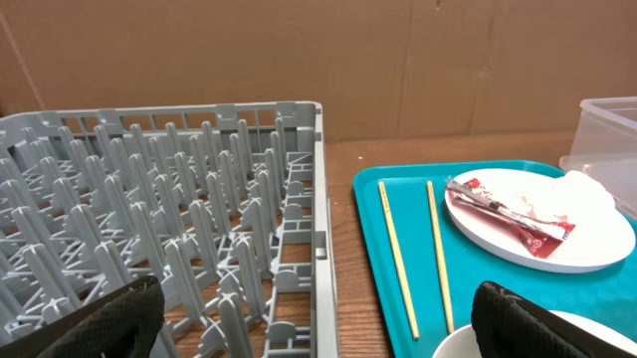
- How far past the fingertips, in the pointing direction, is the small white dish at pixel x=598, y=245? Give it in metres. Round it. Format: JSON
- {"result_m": 0.20}
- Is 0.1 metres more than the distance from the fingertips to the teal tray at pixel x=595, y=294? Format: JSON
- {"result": false}
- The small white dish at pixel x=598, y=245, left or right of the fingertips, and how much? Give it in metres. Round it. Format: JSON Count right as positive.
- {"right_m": 0.29}
